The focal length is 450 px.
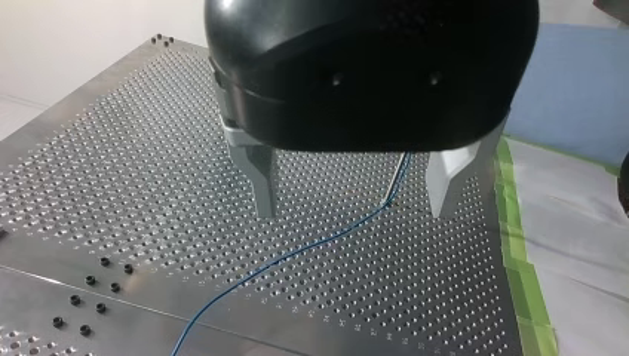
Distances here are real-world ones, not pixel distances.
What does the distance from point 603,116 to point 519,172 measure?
1.404 ft

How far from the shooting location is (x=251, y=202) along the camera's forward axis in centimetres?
68.8

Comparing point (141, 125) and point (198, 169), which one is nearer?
point (198, 169)

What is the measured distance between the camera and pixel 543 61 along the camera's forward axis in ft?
4.108

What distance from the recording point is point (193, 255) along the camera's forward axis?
0.584 meters

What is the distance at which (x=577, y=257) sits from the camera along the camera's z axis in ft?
2.505

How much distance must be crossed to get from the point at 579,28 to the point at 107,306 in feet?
4.494

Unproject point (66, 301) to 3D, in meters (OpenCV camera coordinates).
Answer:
(-0.279, 0.121, 0.497)

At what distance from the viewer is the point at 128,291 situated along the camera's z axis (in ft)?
1.718

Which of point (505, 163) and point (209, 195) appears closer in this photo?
point (209, 195)

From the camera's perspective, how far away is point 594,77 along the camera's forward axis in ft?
4.010

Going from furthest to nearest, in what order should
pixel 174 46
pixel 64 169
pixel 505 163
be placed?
pixel 174 46 > pixel 505 163 > pixel 64 169

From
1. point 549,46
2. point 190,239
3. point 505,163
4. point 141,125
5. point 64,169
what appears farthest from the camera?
point 549,46

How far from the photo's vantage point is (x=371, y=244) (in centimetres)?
67.4

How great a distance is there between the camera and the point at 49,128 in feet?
2.370

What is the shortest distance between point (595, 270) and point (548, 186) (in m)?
0.230

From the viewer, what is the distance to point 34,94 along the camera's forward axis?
5.984 feet

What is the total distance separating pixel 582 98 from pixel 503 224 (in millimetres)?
644

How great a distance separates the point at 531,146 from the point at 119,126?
87.7 cm

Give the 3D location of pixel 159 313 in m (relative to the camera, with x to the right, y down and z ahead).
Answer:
(-0.181, 0.138, 0.511)

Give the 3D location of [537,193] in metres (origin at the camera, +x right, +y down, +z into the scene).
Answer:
(0.429, 0.003, 0.890)

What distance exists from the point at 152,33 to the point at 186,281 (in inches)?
49.85
